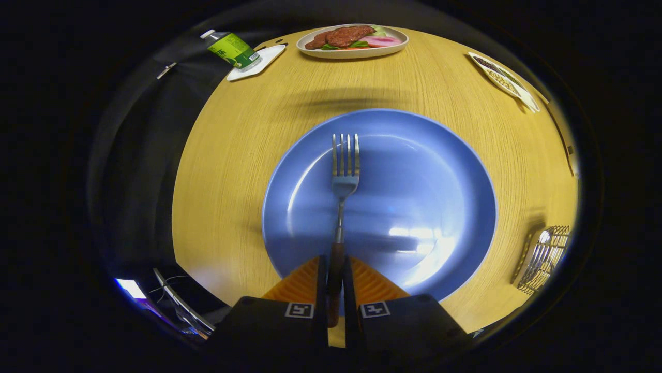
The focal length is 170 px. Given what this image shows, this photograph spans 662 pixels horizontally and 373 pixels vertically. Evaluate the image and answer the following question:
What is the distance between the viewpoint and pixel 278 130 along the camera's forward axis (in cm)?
18.3

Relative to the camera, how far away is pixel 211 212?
19.4cm

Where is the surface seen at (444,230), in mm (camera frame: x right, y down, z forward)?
(92, 35, 119)

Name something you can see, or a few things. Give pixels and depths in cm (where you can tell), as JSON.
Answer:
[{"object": "blue plate", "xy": [445, 207], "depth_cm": 12.3}, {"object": "fork", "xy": [342, 191], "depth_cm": 14.0}, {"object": "table", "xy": [233, 155], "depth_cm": 19.6}, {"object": "wire holder", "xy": [545, 259]}]

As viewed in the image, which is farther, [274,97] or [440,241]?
[274,97]

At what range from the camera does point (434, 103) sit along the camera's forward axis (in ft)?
0.47

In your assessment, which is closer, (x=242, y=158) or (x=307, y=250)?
(x=307, y=250)

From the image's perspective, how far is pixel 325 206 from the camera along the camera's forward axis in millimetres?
145

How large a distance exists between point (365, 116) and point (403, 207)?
9.3 cm

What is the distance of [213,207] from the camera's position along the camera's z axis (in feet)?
0.63

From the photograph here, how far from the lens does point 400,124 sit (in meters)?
0.13

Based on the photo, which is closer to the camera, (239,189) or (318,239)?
(318,239)

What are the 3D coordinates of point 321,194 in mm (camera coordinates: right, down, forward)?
(-12, 1, 147)

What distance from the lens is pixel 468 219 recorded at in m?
0.11

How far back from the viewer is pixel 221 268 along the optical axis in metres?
0.18

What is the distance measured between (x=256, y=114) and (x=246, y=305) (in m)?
0.25

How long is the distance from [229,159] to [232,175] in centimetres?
3.0

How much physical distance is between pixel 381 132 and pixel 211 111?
0.35 meters
